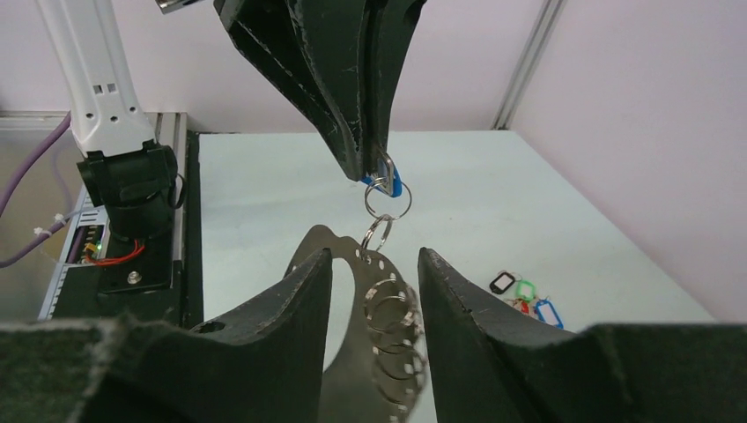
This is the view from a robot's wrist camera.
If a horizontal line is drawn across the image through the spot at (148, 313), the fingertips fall above it.
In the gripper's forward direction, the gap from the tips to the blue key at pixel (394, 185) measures 0.025 m.
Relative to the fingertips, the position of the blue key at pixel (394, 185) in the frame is higher.
